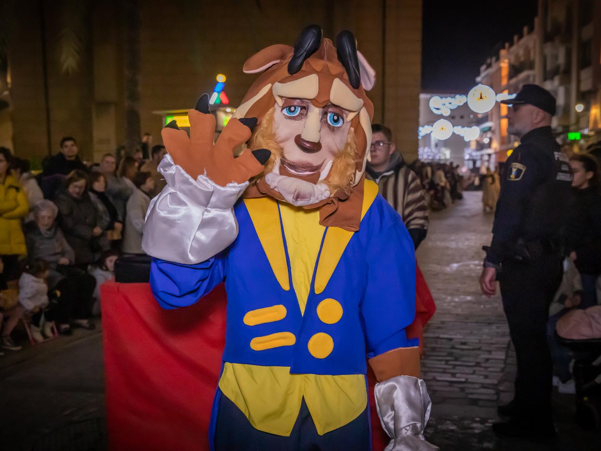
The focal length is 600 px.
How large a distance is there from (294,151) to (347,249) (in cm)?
38

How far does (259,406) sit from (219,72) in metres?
15.5

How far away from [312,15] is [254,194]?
1573 centimetres

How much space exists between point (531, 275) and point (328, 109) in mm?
2059

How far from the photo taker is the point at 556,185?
11.9 ft

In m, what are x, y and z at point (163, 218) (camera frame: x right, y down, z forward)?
(-0.39, -0.02, 1.71)

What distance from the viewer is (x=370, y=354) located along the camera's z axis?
2.05 m

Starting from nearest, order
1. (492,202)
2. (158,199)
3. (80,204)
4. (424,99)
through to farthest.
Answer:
1. (158,199)
2. (80,204)
3. (492,202)
4. (424,99)

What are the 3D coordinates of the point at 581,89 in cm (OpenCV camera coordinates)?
(1574, -759, 3364)

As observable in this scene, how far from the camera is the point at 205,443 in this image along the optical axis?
8.10 ft

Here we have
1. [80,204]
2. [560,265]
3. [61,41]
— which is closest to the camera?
[560,265]

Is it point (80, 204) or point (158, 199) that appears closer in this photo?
point (158, 199)

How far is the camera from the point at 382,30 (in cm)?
1662

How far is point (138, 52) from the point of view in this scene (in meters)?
11.5

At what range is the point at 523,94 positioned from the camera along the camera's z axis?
3805 millimetres

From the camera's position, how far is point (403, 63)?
660 inches

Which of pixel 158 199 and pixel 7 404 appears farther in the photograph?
pixel 7 404

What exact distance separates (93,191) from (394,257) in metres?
5.60

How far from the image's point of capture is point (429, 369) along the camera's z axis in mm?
5167

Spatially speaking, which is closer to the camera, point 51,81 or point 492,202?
point 51,81

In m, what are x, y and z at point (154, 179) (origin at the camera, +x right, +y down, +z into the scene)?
(-1.77, -0.56, 7.22)

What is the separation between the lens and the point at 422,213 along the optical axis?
189 inches

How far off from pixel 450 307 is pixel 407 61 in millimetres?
11098
